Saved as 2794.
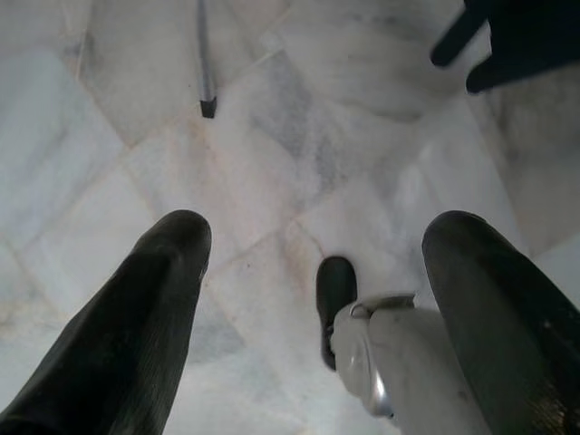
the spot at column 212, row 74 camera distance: 64 cm
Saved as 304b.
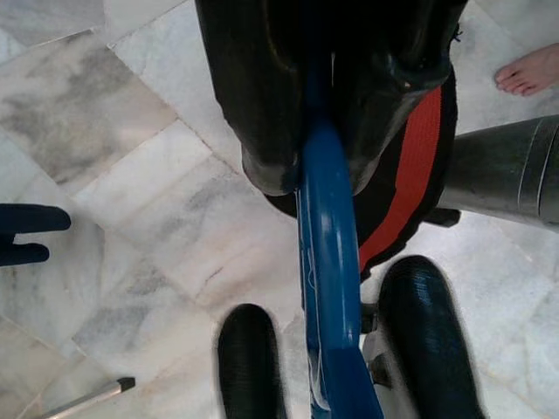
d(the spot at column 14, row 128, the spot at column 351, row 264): 99 cm
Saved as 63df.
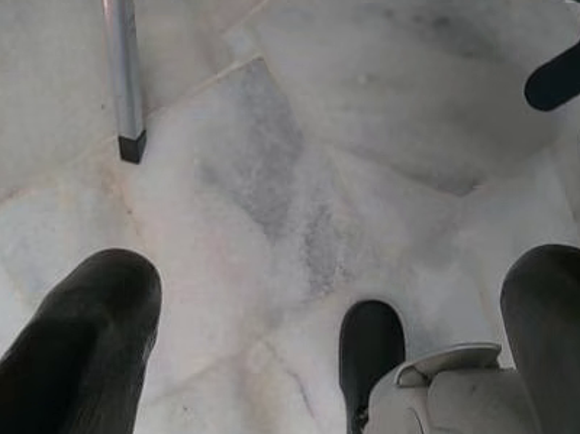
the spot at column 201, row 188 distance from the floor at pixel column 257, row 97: 11 cm
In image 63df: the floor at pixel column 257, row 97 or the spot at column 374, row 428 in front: The spot at column 374, row 428
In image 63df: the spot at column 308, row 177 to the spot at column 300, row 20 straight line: 17 cm
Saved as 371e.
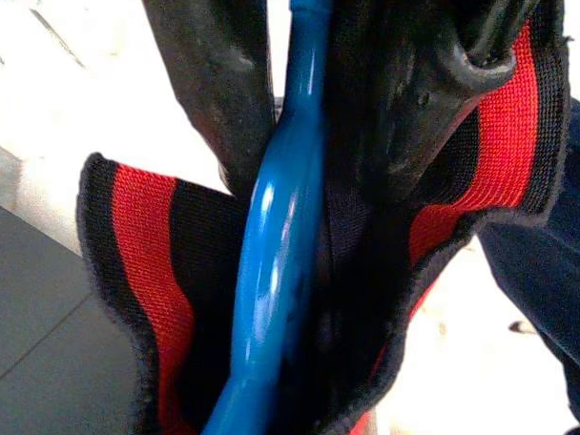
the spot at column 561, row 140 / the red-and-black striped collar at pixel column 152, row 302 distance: 9 cm
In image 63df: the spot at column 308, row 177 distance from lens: 63 cm
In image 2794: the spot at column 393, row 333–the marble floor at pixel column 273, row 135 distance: 46 cm
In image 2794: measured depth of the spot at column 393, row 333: 25 cm
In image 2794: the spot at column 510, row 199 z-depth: 63 cm
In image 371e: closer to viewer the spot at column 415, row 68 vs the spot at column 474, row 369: The spot at column 415, row 68
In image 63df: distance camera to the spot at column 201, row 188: 63 cm
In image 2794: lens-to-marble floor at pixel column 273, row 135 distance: 64 cm
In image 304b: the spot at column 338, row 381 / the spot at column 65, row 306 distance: 91 cm
